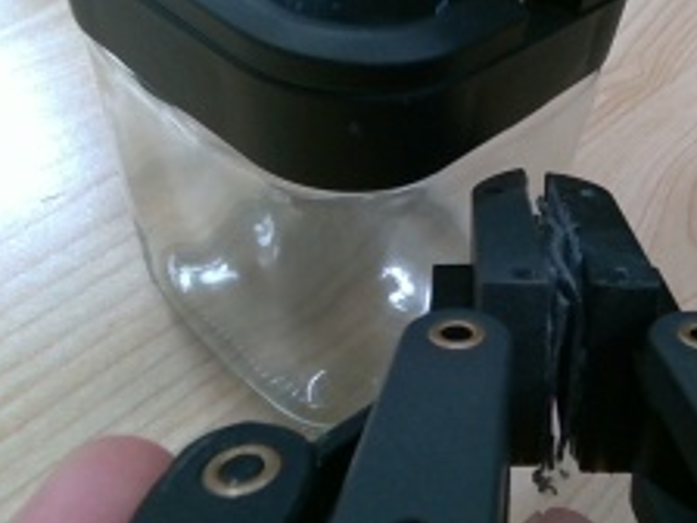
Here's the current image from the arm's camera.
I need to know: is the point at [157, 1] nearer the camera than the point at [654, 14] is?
yes
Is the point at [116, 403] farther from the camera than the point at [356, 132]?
yes
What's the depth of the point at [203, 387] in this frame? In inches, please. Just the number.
5.7
